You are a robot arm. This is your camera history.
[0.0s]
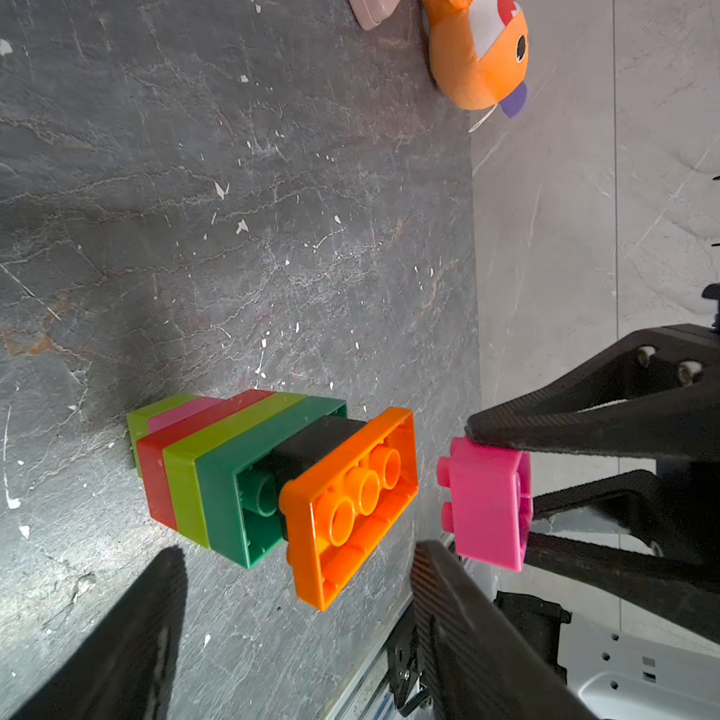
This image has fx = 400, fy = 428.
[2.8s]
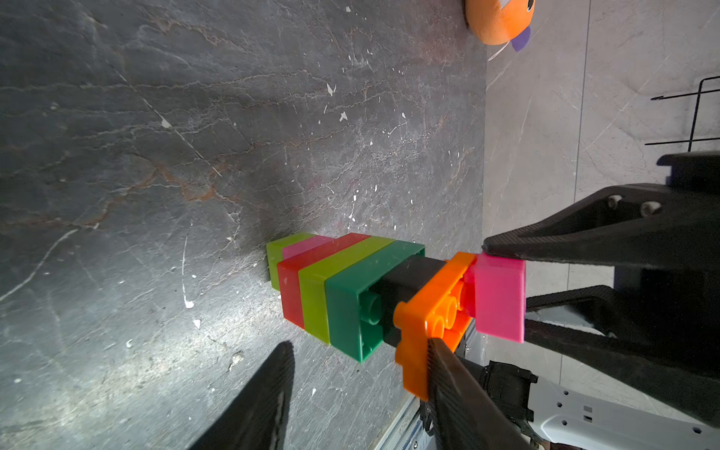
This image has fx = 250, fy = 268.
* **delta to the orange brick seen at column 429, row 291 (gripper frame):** 2.7 cm to the right, 1.8 cm up and 1.3 cm forward
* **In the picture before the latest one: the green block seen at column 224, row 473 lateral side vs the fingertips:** left
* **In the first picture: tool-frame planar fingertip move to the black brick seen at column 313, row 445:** 0.4 cm to the right and 0.3 cm up
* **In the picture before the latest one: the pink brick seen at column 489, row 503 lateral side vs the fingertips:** right
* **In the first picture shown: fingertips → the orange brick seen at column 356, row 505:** 2.8 cm
